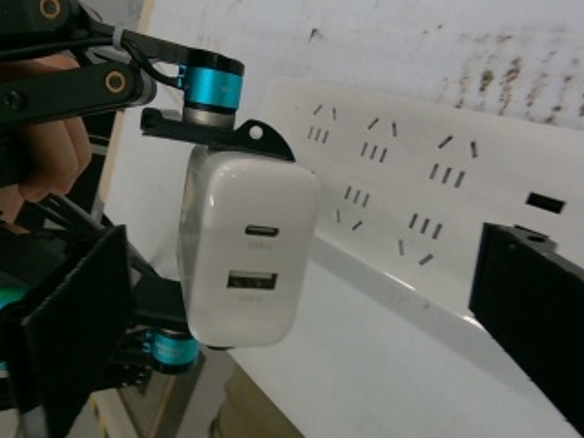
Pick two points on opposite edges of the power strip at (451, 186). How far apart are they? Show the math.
Physical size ≈ 8.6 cm
Edge pixels: (430, 299), (465, 112)
Size in pixels = √((465 − 430)² + (299 − 112)²) = 190 px
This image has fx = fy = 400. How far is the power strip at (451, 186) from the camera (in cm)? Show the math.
Distance = focal length × physical size / size in pixels = 400 × 8.6 / 190 = 18.1 cm
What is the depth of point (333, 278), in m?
0.257
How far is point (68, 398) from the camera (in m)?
0.075
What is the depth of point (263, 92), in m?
0.327
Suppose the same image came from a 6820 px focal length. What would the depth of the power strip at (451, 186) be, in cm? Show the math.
Distance = focal length × physical size / size in pixels = 6820 × 8.6 / 190 = 308.7 cm
